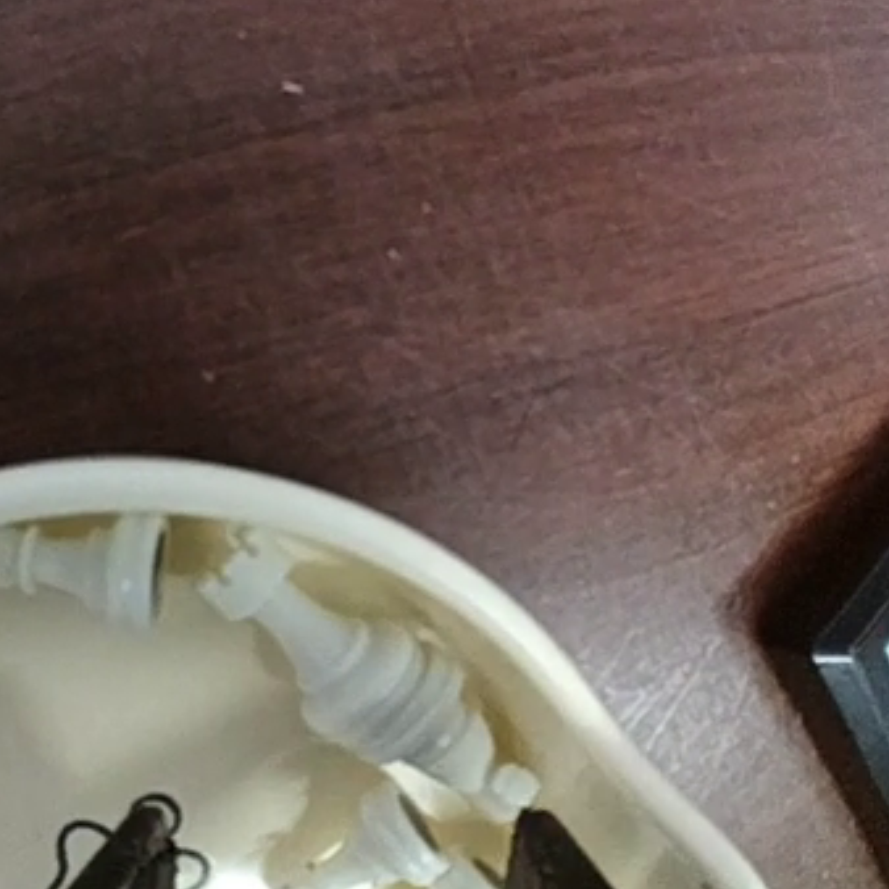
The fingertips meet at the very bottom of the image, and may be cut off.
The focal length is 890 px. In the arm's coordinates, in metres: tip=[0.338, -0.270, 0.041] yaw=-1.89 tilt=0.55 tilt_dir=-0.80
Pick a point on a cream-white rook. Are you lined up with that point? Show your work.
Cream-white rook: at (382, 695)
Spot straight below the gripper: (303, 788)
Offset right in the image ≈ 0.007 m
Offset up in the image ≈ 0.016 m
Image right, in the arm's axes = (cos(yaw), sin(yaw)) = (cos(-1.89), sin(-1.89)) = (-0.314, -0.949)
Image up, in the arm's axes = (-sin(yaw), cos(yaw)) = (0.949, -0.314)
Move = offset right × image right + offset up × image up = 0.007 × (-0.314, -0.949) + 0.016 × (0.949, -0.314) = (0.013, -0.012) m
Target = tip + move = (0.338, -0.270) + (0.013, -0.012) = (0.351, -0.282) m
Distance to move = √(0.013² + (-0.012)²) = 0.018 m
Lined up (within 0.02 m)? 0.018 < 0.02, so yes
